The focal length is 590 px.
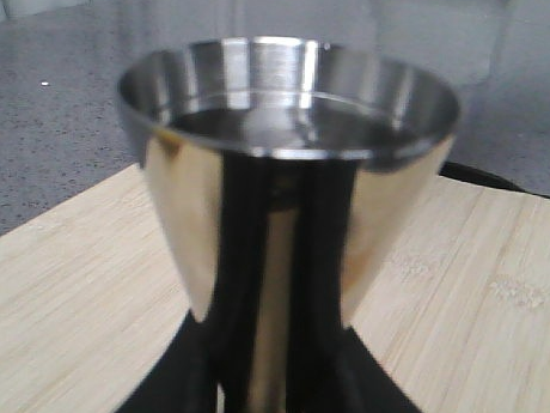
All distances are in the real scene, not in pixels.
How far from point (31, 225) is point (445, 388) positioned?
0.577 feet

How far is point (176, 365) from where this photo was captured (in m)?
0.082

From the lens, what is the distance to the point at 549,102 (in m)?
0.458

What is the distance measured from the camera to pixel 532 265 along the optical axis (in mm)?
246

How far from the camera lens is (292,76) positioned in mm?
99

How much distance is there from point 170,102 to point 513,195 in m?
0.243

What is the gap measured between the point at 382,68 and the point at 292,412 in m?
0.054

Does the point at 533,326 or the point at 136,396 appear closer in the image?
the point at 136,396

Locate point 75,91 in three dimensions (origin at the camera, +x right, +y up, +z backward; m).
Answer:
(-0.145, 0.084, -0.426)

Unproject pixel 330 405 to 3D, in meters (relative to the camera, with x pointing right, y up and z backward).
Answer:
(0.007, -0.027, -0.081)

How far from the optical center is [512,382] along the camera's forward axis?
0.192m

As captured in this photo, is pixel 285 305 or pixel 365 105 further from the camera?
pixel 365 105

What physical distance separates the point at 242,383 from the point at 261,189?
0.035 meters

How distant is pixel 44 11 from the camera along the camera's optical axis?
0.604 metres

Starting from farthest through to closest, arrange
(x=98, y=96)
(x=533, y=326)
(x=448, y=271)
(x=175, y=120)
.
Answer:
(x=98, y=96) → (x=448, y=271) → (x=533, y=326) → (x=175, y=120)

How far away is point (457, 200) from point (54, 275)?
7.34 inches

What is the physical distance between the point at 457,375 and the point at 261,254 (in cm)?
14.6

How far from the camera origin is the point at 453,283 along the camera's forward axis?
234 mm

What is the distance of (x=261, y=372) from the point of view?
8.3cm

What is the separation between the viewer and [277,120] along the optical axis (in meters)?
0.098

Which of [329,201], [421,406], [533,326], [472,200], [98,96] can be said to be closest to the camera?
[329,201]

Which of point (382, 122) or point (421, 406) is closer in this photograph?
point (382, 122)

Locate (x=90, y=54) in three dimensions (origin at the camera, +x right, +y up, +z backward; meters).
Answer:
(-0.157, 0.129, -0.497)
